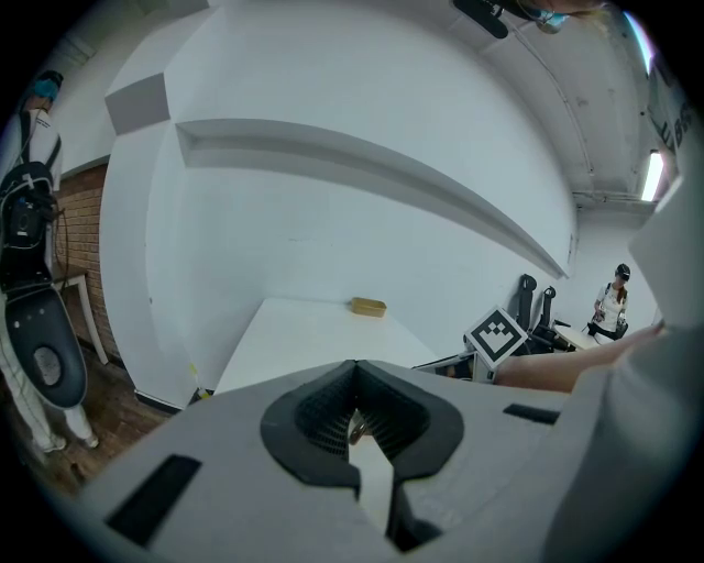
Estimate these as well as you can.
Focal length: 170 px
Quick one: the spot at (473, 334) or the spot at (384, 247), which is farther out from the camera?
The spot at (384, 247).
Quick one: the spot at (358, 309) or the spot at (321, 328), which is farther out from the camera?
The spot at (358, 309).
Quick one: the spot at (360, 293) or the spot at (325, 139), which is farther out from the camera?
The spot at (360, 293).
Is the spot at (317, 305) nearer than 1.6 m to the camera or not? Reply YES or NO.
YES
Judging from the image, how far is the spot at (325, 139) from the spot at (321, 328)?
Straight line: 0.774 m.
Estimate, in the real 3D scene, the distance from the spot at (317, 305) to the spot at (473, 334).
I get 0.671 m.
